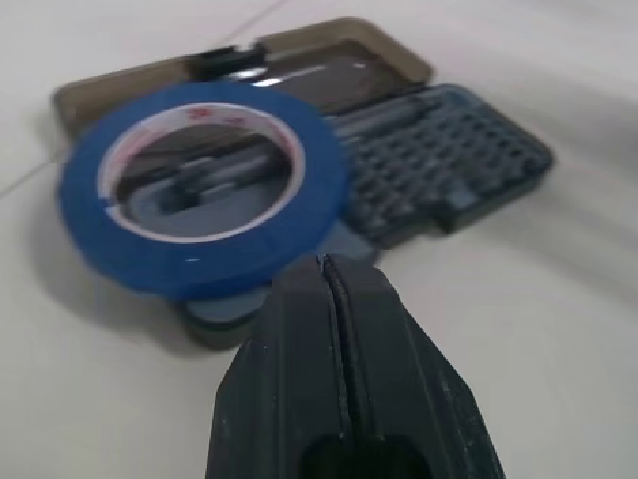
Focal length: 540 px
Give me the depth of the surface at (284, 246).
Approximately 0.186 m.
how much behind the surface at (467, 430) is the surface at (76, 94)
Approximately 0.195 m.
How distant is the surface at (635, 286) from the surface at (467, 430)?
Approximately 0.208 m.
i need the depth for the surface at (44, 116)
Approximately 0.260 m.
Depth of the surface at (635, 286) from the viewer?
Approximately 0.236 m.
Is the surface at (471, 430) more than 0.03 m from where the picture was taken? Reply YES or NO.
YES.
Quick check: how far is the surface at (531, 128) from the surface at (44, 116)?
Approximately 0.260 m.
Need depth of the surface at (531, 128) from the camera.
Approximately 0.306 m.
